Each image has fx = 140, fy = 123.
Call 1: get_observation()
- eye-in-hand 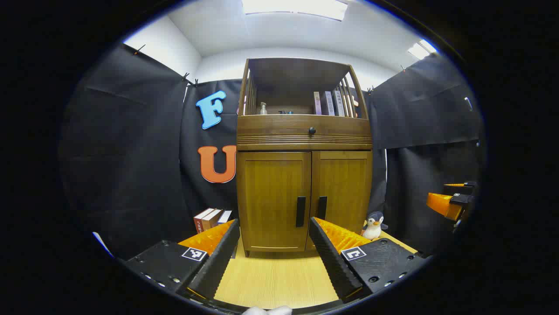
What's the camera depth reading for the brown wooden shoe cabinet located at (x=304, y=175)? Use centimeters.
~48.5 centimeters
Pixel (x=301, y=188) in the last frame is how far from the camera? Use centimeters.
~48.4 centimeters
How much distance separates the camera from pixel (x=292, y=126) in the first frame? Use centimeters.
~48.8 centimeters
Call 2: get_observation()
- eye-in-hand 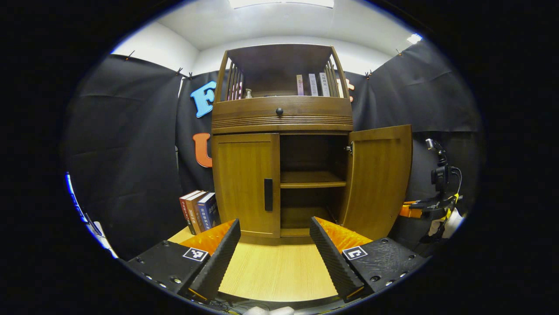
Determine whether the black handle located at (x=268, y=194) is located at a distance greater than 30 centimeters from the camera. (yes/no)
Yes
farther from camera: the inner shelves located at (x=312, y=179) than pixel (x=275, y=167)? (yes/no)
Yes
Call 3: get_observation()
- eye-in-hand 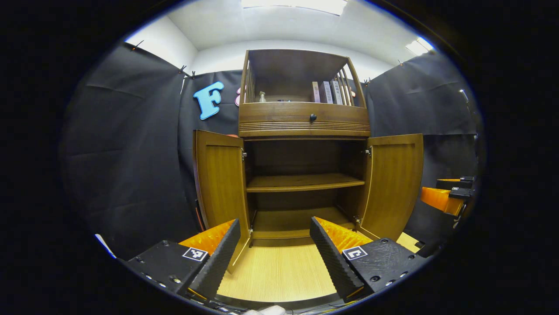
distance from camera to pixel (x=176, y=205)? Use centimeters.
~74.7 centimeters
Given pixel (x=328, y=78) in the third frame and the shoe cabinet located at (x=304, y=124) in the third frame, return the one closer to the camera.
The shoe cabinet located at (x=304, y=124) in the third frame
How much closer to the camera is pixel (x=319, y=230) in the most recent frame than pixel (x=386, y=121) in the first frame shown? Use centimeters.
82.7 centimeters
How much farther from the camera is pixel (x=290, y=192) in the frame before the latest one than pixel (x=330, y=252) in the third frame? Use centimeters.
79.7 centimeters
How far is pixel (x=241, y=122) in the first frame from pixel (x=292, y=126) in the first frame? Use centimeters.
~19.2 centimeters
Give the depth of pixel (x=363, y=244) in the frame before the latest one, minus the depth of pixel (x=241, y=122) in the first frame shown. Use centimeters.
-41.9 centimeters
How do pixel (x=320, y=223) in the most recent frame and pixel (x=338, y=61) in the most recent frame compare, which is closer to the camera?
Pixel (x=320, y=223) in the most recent frame
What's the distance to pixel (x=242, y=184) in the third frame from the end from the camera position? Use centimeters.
~48.2 centimeters
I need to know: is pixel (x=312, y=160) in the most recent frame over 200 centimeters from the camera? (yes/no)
No
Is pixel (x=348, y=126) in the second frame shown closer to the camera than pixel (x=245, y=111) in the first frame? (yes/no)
Yes
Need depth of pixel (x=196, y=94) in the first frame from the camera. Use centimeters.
~93.0 centimeters
